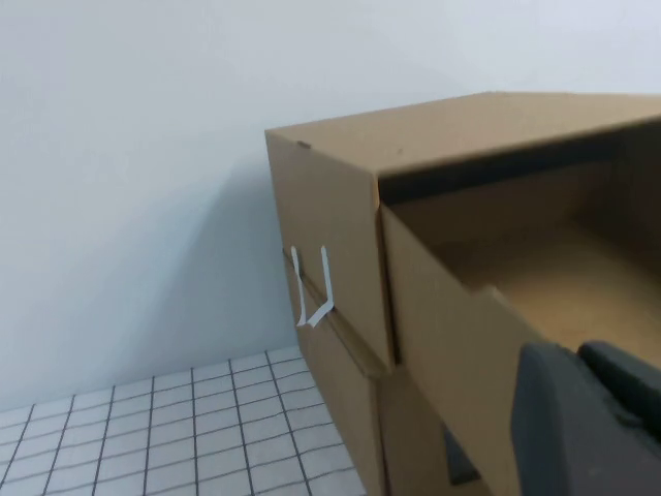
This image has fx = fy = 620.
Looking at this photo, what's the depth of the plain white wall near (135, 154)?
Approximately 65.8cm.

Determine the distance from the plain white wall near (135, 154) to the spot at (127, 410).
About 28.9cm, straight-line.

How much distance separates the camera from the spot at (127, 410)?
Roughly 71.5cm from the viewpoint.

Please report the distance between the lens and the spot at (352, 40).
It's 66.4cm away.

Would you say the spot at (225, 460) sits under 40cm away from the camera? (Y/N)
N.

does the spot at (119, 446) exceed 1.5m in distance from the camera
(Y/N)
N.

